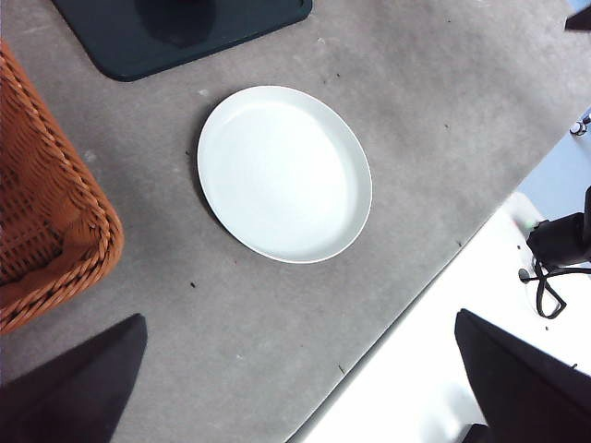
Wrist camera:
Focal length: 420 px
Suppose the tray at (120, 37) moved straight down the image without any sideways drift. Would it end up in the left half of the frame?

yes

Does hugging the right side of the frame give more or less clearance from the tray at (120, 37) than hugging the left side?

more

